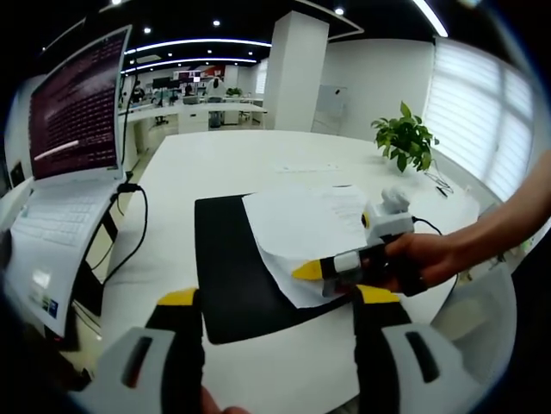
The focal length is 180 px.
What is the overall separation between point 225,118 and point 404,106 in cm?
469.5

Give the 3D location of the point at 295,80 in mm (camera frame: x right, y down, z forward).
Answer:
(291, -2004, 2379)

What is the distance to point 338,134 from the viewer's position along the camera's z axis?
320.1cm

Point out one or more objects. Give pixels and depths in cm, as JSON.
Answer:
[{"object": "folder", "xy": [227, 275], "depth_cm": 26.1}]

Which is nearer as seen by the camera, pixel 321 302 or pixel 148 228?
pixel 321 302

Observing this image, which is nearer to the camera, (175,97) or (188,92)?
(188,92)

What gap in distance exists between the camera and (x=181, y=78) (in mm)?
3378

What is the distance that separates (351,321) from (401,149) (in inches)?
35.18

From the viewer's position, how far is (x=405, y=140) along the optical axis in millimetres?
723

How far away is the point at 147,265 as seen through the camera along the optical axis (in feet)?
0.789

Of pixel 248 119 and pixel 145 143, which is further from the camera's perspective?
pixel 248 119

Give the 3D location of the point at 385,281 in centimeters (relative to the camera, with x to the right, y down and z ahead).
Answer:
(15.0, 10.4, 20.5)

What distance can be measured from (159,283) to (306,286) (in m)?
0.230

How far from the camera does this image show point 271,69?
245.0 cm

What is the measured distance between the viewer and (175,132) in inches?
143.16

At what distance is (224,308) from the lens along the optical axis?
0.708 feet

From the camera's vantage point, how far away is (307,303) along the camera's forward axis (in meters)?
0.234

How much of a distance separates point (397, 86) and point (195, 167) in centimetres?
296.6
